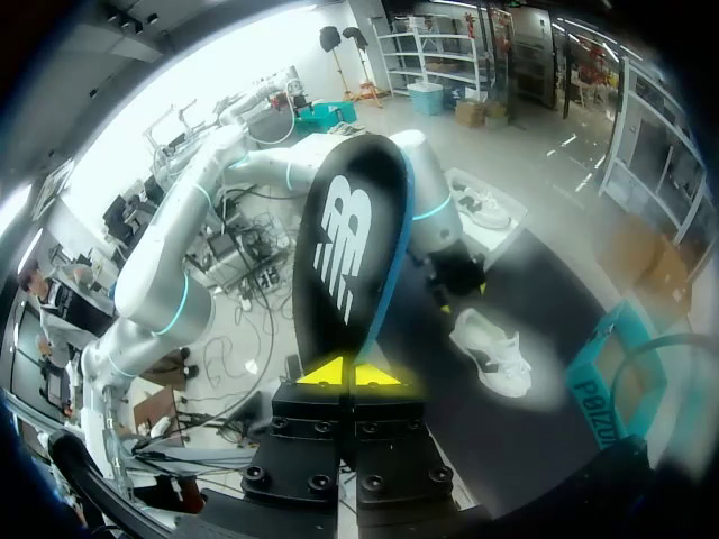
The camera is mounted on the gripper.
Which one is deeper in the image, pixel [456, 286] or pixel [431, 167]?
pixel [456, 286]
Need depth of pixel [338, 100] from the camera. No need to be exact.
approximately 3823mm
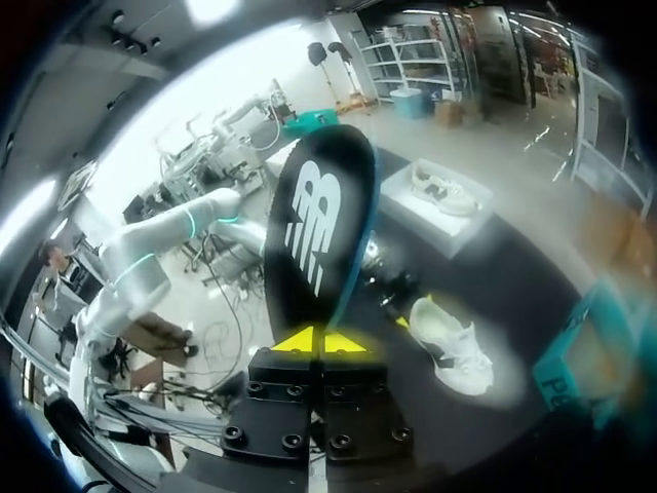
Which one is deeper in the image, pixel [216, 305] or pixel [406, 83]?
pixel [406, 83]
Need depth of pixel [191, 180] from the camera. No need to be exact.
approximately 1794mm
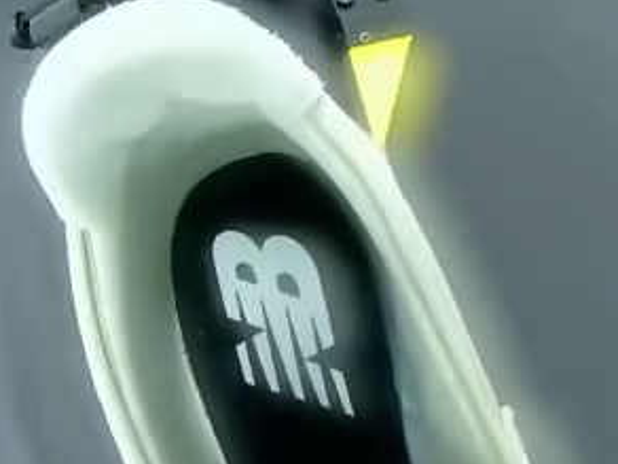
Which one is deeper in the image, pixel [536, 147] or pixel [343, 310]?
pixel [536, 147]
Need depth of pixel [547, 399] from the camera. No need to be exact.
approximately 149mm
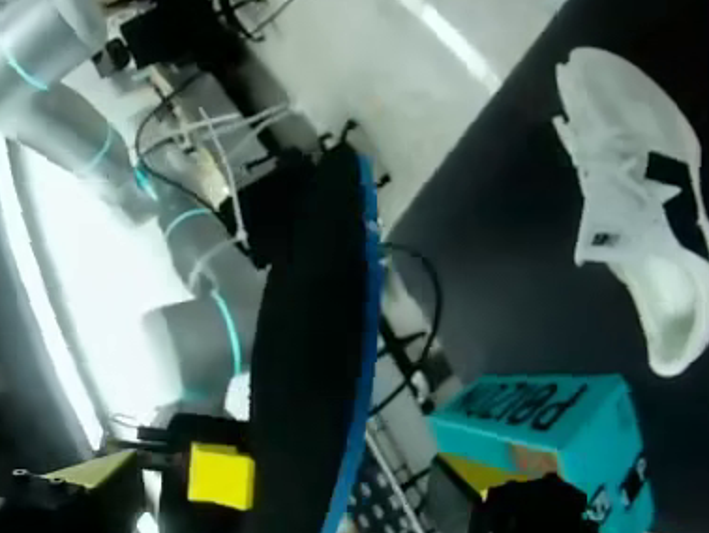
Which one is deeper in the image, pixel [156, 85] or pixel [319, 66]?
pixel [156, 85]
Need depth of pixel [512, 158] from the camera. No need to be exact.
approximately 480mm
